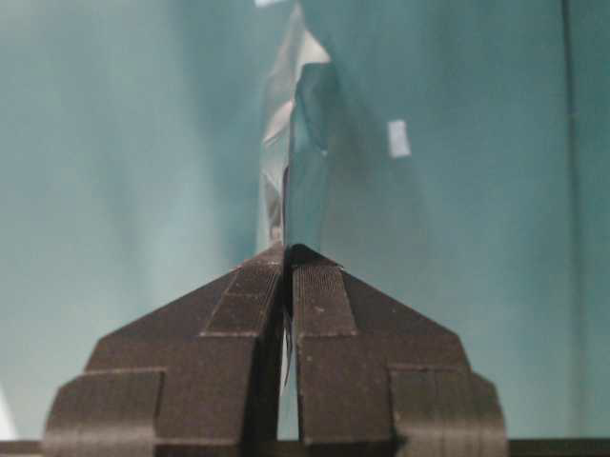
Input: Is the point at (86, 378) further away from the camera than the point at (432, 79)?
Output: Nope.
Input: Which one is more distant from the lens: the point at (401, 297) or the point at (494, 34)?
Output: The point at (401, 297).
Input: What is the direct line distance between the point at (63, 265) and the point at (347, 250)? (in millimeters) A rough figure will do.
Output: 157 millimeters.
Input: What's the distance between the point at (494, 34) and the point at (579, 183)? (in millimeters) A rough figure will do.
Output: 92 millimeters.
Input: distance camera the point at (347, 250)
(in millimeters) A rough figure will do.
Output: 341 millimeters.
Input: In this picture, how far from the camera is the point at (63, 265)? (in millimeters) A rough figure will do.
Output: 343 millimeters.
